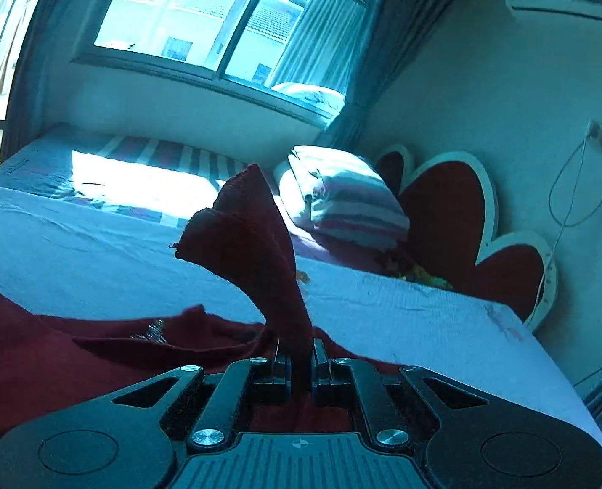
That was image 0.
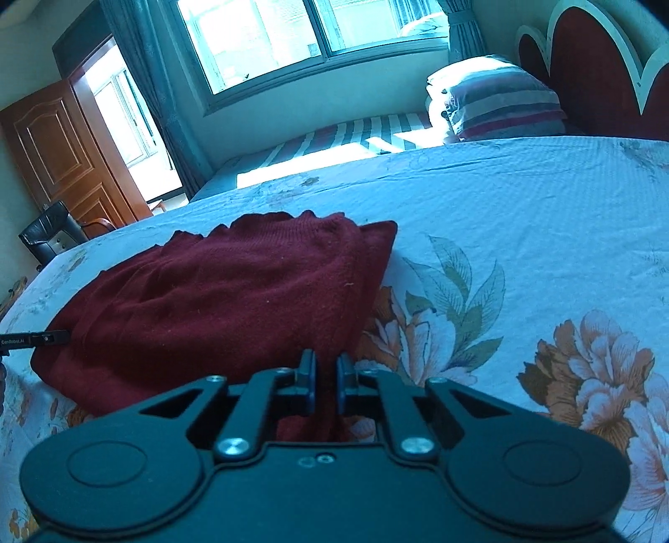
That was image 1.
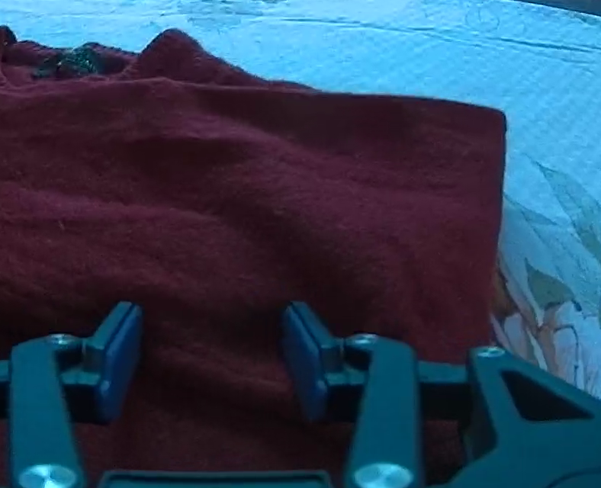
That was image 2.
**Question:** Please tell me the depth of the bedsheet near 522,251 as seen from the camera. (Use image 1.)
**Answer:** 21.4 cm

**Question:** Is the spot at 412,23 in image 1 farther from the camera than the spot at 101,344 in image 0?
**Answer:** yep

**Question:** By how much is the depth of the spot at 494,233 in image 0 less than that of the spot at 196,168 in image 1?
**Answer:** 70.6 cm

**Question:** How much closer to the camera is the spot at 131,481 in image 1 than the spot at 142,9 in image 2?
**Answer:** 32.3 cm

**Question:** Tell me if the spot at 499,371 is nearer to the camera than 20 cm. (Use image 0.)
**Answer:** nope

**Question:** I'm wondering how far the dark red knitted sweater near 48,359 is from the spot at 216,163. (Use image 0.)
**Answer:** 153.1 cm

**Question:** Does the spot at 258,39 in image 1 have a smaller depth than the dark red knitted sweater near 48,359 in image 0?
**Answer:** nope

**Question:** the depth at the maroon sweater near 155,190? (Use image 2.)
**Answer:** 19.6 cm

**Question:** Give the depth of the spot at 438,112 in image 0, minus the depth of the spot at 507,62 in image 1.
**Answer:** 65.9 cm

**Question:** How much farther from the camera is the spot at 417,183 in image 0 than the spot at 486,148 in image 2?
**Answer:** 135.8 cm

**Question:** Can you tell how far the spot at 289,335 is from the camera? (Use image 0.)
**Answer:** 11.0 cm

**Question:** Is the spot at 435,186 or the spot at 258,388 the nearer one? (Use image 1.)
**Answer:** the spot at 258,388

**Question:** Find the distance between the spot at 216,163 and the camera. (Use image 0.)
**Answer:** 157.0 cm

